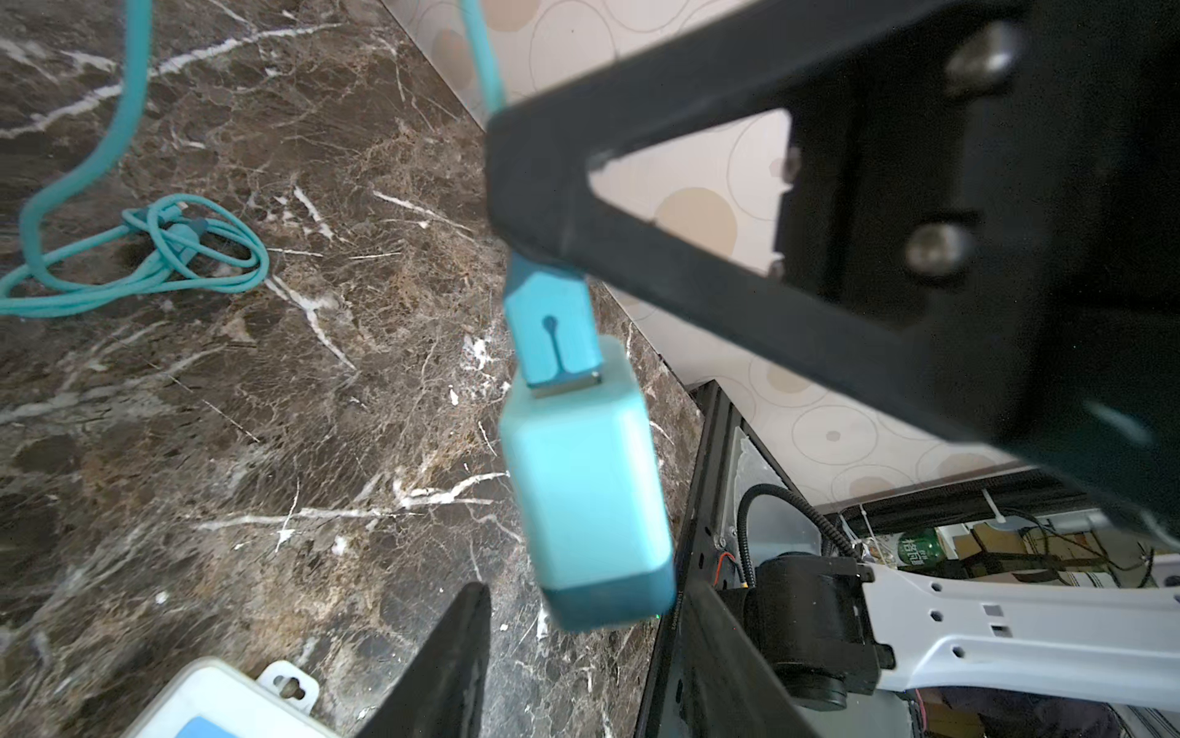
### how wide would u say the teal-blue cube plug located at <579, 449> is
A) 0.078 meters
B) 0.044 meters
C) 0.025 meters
C) 0.025 meters

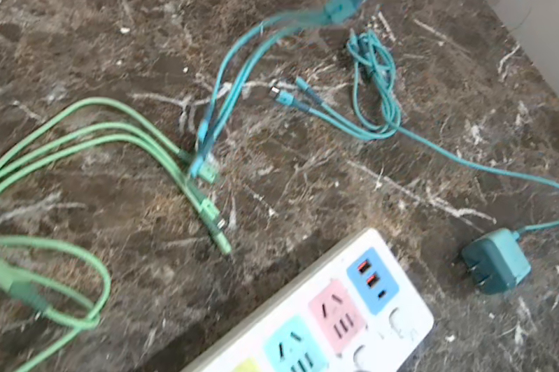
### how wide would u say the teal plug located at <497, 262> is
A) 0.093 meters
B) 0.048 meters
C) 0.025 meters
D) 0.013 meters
B) 0.048 meters

